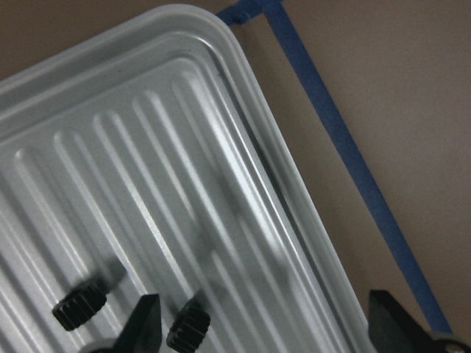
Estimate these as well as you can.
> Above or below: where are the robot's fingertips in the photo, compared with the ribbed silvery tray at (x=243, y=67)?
below
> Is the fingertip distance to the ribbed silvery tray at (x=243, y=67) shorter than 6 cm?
nope
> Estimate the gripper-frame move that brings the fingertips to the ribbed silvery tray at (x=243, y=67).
left: 0.9 cm; up: 10.9 cm; forward: 0.5 cm
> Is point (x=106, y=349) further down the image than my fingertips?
yep
